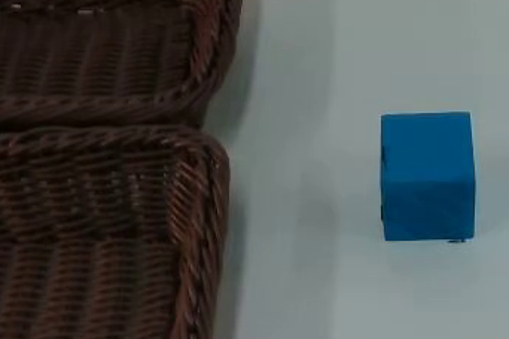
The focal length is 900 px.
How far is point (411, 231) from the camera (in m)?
0.483
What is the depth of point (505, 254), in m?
0.477
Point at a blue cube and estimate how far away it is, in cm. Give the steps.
Pixel: (427, 171)
Endpoints: (428, 113), (428, 238)
Span in pixels = 238 − 113 = 125 px
Actual span ≈ 6.7 cm
Depth = focal length × actual span / span in pixels = 900 × 6.7 / 125 = 48.2 cm
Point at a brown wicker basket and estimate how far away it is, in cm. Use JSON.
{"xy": [67, 244], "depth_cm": 48.6}
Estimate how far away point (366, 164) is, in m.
0.526
